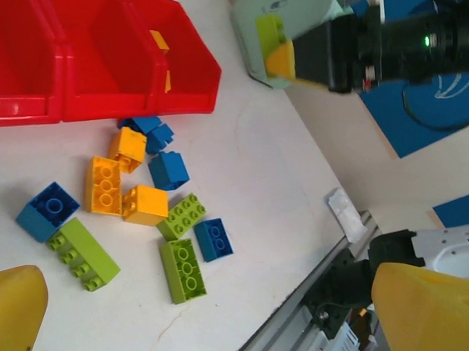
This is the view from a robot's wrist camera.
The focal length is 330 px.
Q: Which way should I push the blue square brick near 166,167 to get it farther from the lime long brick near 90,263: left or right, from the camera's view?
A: right
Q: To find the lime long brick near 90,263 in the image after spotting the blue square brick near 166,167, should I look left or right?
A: left
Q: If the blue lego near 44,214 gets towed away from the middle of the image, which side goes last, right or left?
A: right
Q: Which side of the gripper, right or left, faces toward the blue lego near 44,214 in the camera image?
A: left
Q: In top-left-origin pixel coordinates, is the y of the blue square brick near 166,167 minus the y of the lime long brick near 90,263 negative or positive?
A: negative
